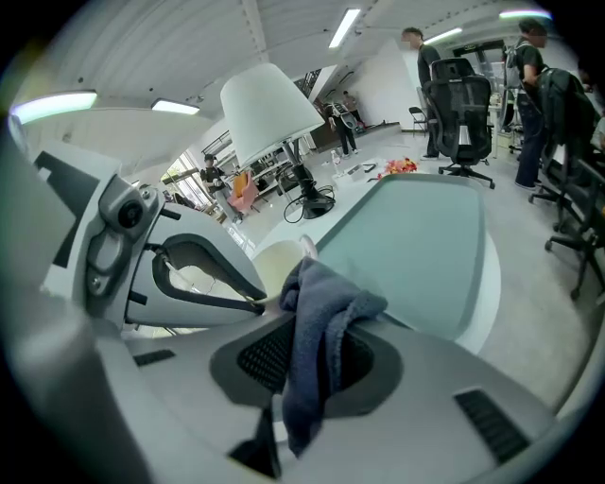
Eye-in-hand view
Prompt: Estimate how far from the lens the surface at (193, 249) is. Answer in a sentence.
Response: The depth of the surface at (193, 249) is 0.097 metres.

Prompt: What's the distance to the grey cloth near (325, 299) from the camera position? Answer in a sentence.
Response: In this image, the depth of the grey cloth near (325, 299) is roughly 0.087 metres.

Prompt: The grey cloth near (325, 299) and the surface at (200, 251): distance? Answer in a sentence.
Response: As the crow flies, the grey cloth near (325, 299) to the surface at (200, 251) is 0.104 metres.

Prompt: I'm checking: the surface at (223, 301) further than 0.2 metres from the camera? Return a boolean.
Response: false

